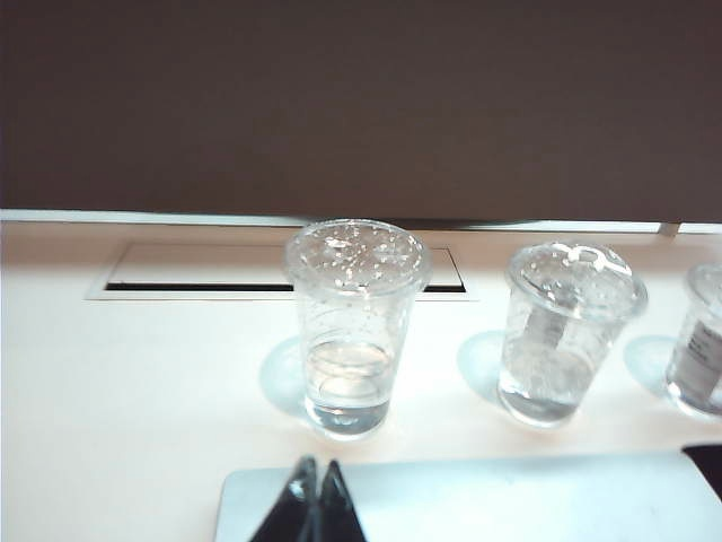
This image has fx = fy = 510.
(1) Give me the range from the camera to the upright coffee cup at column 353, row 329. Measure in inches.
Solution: 12.6
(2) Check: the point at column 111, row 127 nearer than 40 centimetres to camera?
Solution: no
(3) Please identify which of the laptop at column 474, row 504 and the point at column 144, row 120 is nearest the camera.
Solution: laptop at column 474, row 504
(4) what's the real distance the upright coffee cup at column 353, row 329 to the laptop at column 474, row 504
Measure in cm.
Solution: 13.6
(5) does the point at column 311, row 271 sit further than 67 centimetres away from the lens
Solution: no
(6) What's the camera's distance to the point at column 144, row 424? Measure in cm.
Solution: 38.7
